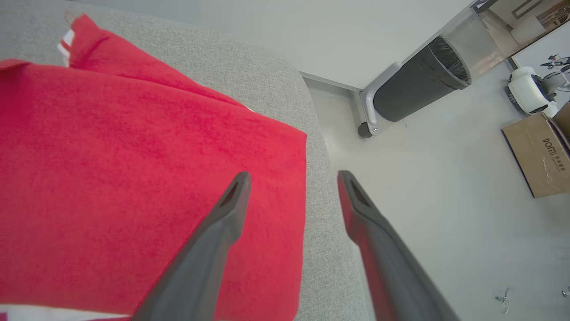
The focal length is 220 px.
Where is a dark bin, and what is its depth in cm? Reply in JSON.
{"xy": [434, 74], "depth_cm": 77.6}
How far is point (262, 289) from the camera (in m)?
0.143
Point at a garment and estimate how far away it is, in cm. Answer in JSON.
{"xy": [129, 144], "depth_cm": 13.2}
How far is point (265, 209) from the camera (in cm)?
16.3
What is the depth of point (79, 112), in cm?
12.2
